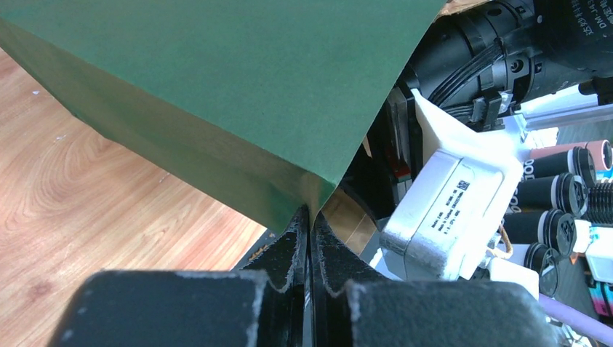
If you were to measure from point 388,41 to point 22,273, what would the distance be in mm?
316

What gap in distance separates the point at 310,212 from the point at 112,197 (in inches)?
9.32

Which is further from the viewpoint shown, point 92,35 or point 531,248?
point 531,248

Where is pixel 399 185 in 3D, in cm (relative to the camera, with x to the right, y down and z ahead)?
(4.9, 0.7, 16.4)

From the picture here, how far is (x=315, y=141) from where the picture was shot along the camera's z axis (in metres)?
0.111

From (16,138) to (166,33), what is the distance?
211 millimetres

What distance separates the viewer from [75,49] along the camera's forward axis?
0.144 metres

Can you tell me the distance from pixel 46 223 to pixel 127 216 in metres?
0.059

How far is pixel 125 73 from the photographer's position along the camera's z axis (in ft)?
0.443

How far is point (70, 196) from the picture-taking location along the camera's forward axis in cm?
27.0

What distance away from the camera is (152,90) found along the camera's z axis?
13.0 cm

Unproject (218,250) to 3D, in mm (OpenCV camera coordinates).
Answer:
(-93, 82, 334)

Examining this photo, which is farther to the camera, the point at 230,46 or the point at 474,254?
the point at 230,46

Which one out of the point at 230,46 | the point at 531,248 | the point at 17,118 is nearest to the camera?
the point at 230,46

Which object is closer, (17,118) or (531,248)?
(17,118)

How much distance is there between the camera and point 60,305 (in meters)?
0.261

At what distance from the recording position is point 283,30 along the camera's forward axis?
12.7 cm

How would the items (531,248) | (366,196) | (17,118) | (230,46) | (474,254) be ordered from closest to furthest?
(474,254), (230,46), (366,196), (17,118), (531,248)

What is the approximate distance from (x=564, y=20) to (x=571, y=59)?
0.65 inches

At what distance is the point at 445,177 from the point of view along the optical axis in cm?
11.1

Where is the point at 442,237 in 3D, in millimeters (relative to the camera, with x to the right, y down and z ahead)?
(44, 21, 101)

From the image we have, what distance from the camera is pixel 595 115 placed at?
0.636m

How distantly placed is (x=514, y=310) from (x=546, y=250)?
0.583 meters
